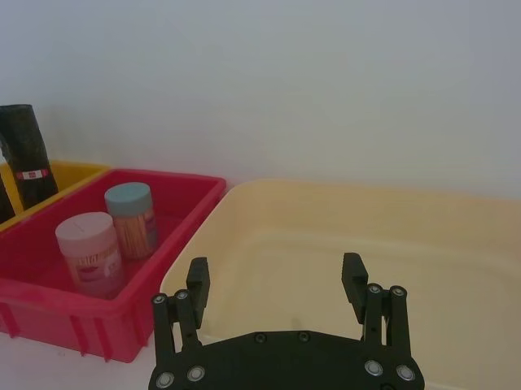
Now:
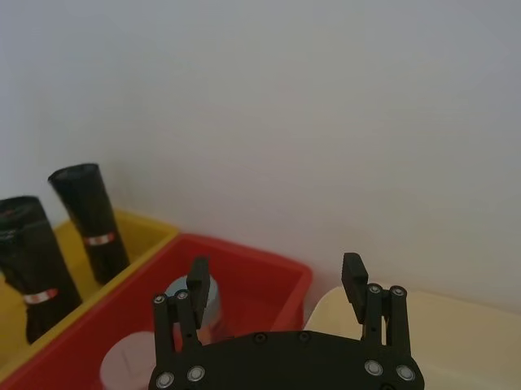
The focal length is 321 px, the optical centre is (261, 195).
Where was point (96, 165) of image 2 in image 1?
[29, 105]
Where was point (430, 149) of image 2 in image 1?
[296, 70]
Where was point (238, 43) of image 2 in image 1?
out of view
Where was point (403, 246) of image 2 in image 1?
[288, 150]
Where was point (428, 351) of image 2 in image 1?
[311, 224]
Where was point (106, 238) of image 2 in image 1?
[39, 173]
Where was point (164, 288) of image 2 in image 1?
[99, 212]
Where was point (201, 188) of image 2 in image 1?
[130, 127]
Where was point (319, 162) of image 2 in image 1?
[225, 90]
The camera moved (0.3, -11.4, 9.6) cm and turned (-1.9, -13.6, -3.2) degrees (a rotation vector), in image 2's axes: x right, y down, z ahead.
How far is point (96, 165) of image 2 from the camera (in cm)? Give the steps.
Same point in image 1: (29, 105)
Lens distortion: small
Corrected for the turn = (29, 105) rotated by (1.9, 13.6, 3.2) degrees = (133, 96)
Disparity in y = 96 - 165 = -69 px
Pixels from centre = 96 - 195 = -99 px
Depth = (focal length * move down - pixels from centre * move ahead) / disparity = (321 * (-11.4) - (-99) * 9.6) / (-69) = (-3659.4 - (-950.4)) / (-69) = -2709 / (-69) = 39.3 cm
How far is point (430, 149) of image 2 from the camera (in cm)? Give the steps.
Same point in image 1: (296, 70)
Lens distortion: small
Corrected for the turn = (296, 70) rotated by (1.9, 13.6, 3.2) degrees = (386, 54)
Disparity in y = 54 - 149 = -95 px
Pixels from centre = 54 - 195 = -141 px
Depth = (focal length * move down - pixels from centre * move ahead) / disparity = (321 * (-11.4) - (-141) * 9.6) / (-95) = (-3659.4 - (-1353.6)) / (-95) = -2305.8 / (-95) = 24.3 cm
